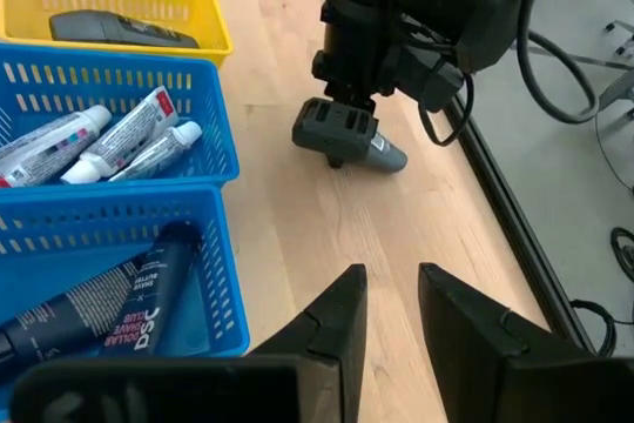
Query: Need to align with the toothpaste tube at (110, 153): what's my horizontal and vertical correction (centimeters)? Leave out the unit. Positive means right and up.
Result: -18.6, 0.1
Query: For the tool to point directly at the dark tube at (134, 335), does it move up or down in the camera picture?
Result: down
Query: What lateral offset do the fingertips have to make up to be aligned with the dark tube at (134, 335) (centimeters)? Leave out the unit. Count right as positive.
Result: -13.3
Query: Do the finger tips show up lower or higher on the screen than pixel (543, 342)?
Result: higher
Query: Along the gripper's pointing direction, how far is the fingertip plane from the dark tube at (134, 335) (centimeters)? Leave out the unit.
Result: 7.6
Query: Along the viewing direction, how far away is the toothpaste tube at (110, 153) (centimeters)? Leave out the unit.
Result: 27.2
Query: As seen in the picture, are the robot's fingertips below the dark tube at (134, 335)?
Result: no
